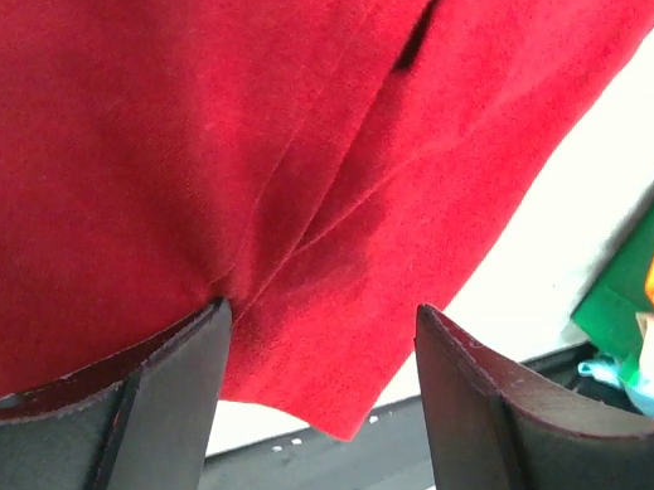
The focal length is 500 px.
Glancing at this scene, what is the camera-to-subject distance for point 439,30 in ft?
0.446

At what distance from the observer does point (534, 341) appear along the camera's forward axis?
1.172 feet

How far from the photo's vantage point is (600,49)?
17.9 cm

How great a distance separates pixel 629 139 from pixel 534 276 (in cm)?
9.1

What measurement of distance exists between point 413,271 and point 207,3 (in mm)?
115

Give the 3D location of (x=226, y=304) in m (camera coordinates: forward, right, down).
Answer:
(0.147, -0.030, 0.018)

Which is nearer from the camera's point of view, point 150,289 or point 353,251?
point 150,289

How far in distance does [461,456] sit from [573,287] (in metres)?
0.293

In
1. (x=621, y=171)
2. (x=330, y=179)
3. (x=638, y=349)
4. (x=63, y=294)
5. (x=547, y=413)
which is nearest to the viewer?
(x=547, y=413)

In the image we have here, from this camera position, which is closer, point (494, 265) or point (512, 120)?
point (512, 120)

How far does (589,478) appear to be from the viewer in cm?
4.9

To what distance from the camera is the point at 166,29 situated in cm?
10.3

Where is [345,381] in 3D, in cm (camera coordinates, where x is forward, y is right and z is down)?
(19.1, 0.7, 5.3)

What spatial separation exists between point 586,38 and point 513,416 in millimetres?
159

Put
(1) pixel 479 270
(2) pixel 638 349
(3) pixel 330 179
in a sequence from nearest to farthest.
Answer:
(3) pixel 330 179 < (1) pixel 479 270 < (2) pixel 638 349

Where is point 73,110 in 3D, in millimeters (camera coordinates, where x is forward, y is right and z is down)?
(105, -53, -28)

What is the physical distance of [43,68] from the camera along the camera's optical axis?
0.317ft

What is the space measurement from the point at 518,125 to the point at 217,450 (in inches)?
6.74

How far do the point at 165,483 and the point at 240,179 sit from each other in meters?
0.073

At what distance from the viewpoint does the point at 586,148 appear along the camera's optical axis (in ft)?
0.789

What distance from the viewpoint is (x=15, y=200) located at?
0.109 m

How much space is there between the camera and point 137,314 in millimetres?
132

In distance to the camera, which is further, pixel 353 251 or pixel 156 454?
pixel 353 251
